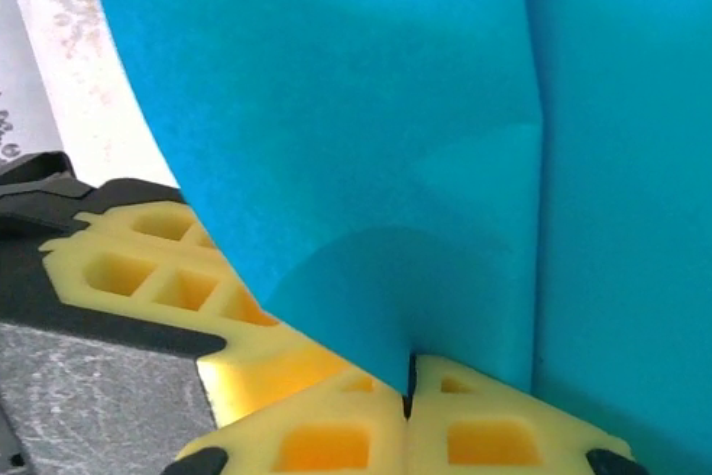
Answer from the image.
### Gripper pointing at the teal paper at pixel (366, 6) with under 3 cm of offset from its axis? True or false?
False

